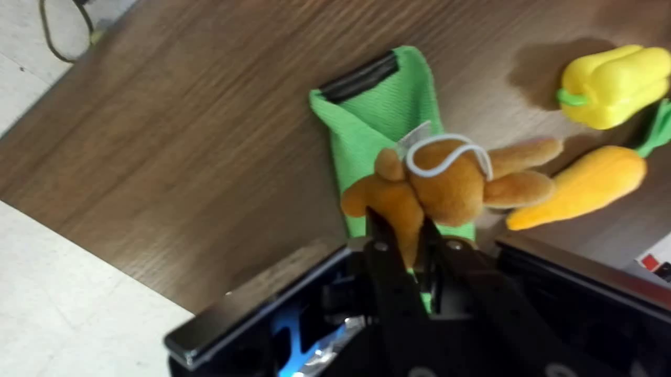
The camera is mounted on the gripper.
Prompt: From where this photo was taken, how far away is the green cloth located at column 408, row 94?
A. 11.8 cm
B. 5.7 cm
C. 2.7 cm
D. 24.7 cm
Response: D

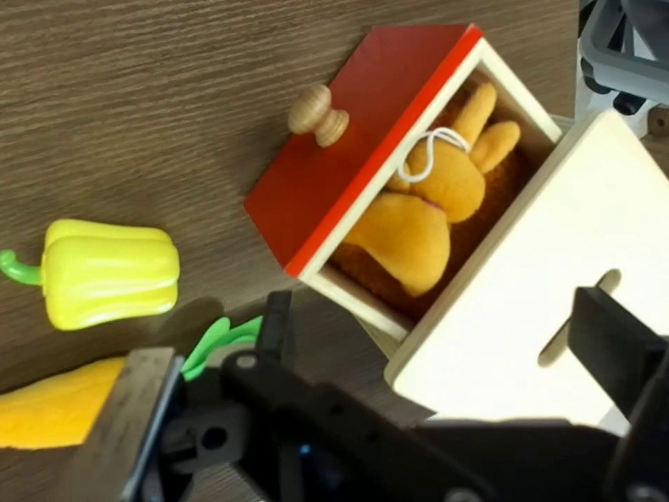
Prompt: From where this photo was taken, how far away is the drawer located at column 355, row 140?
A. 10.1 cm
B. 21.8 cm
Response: B

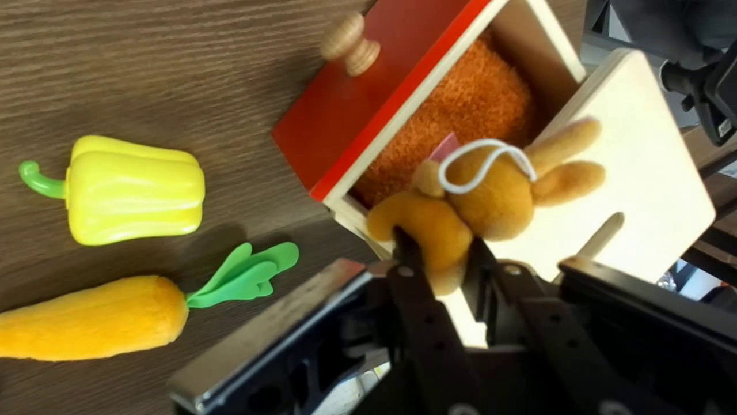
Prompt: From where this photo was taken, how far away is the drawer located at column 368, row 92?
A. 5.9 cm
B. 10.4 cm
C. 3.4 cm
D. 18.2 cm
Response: D

